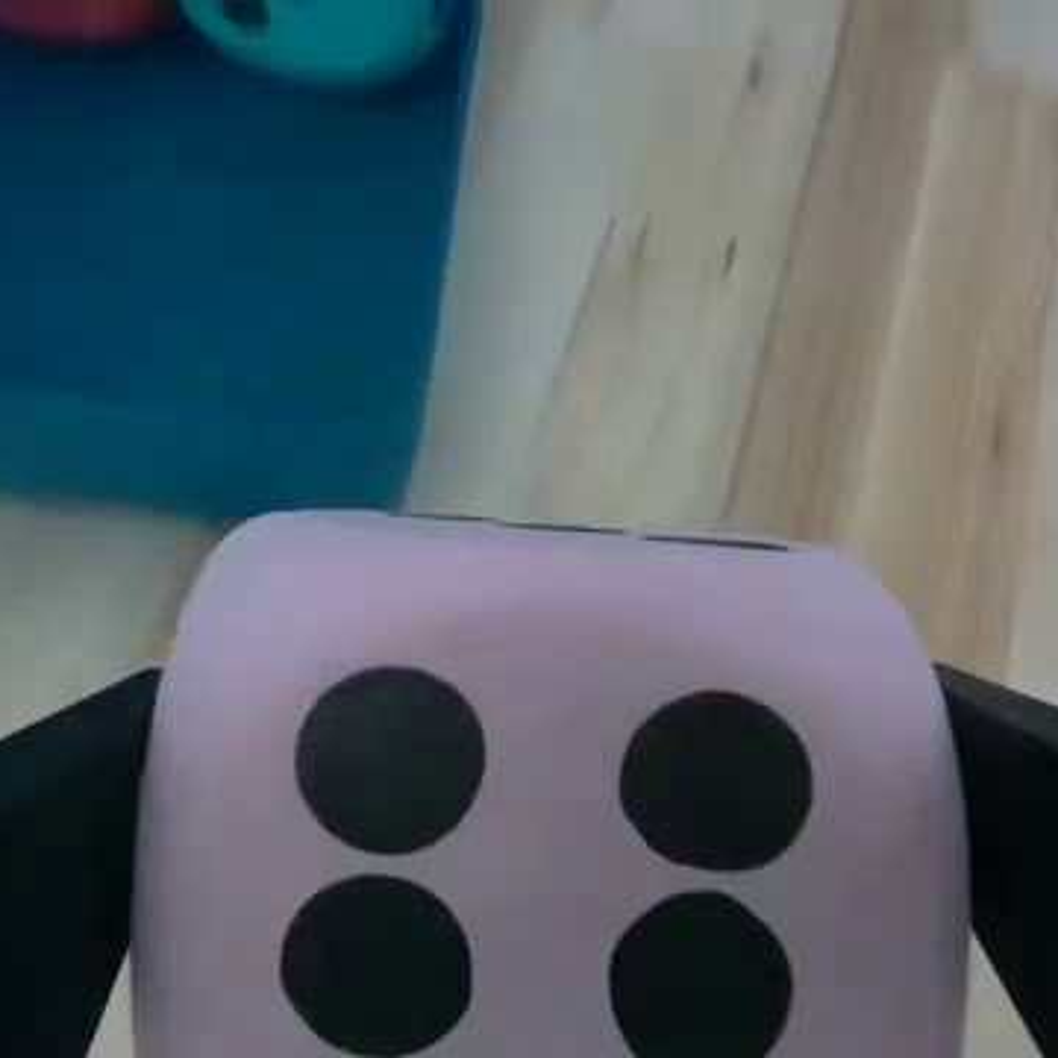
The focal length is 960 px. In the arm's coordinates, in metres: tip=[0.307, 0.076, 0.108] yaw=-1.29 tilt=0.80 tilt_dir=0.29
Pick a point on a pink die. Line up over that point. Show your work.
Pink die: pixel (553, 803)
Where the gripper would land: (552, 703)
Error right in the image ≈ -0.002 m
Error up in the image ≈ -0.016 m
Image right, in the arm's axes = (cos(yaw), sin(yaw)) = (cos(-1.29), sin(-1.29)) = (0.277, -0.961)
Image up, in the arm's axes = (-sin(yaw), cos(yaw)) = (0.961, 0.277)
Move = error right × image right + error up × image up = -0.002 × (0.277, -0.961) + (-0.016) × (0.961, 0.277) = (-0.016, -0.003) m
New position = tip + move = (0.307, 0.076) + (-0.016, -0.003) = (0.291, 0.073) m
Length of the move = √((-0.016)² + (-0.003)²) = 0.016 m
Lined up already (within 0.02 m)? 0.016 < 0.02, so yes
